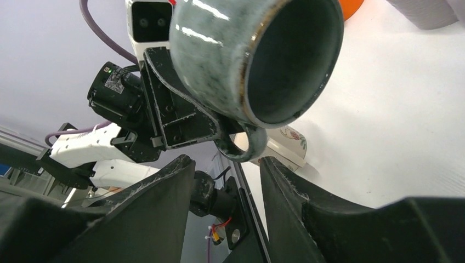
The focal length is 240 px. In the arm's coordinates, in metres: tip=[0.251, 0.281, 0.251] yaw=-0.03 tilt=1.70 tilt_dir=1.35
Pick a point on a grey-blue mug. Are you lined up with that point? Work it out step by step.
Grey-blue mug: pixel (255, 47)
Going straight down, the gripper lands at: (429, 262)
Offset right in the picture ~ 0.066 m (measured in the arm's xy plane; from this camera angle, the point appears left of the landing spot)
Offset up in the picture ~ -0.006 m (measured in the arm's xy plane; from this camera angle, the point appears above the landing spot)
Picture right, in the arm's axes = (cos(yaw), sin(yaw)) = (cos(-0.03), sin(-0.03)) = (1.000, -0.030)
Picture up, in the arm's axes = (-sin(yaw), cos(yaw)) = (0.030, 1.000)
Move = offset right * picture right + offset up * picture up = 0.066 * (1.000, -0.030) + (-0.006) * (0.030, 1.000) = (0.066, -0.008) m
Target = tip + move = (0.251, 0.281) + (0.066, -0.008) = (0.317, 0.273) m
Length of the move = sqrt(0.066**2 + (-0.008)**2) = 0.066 m
Lined up (within 0.02 m)? 0.066 >= 0.02, so no
